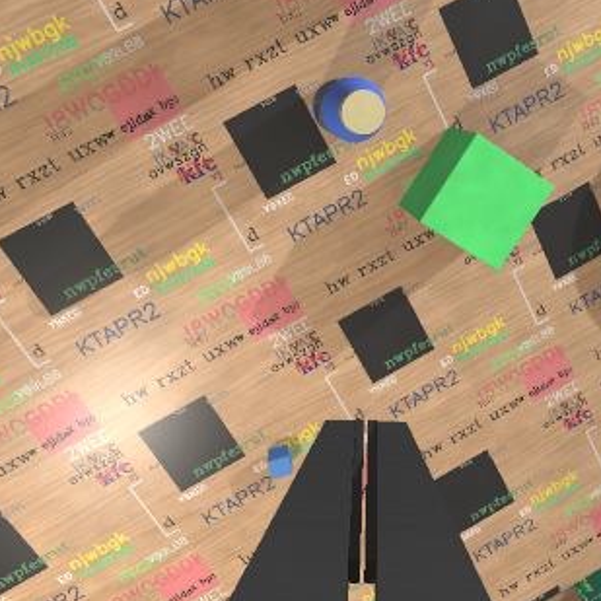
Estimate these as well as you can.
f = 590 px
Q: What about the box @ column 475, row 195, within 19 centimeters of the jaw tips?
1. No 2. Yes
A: 1. No
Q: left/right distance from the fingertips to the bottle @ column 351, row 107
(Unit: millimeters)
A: Left 15 millimeters
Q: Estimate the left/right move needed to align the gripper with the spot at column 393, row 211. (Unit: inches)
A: Right 0.7 inches
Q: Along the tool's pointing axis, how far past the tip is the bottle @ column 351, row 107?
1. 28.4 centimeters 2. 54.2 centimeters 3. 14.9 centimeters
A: 1. 28.4 centimeters
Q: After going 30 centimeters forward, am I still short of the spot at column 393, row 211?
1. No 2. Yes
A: 2. Yes
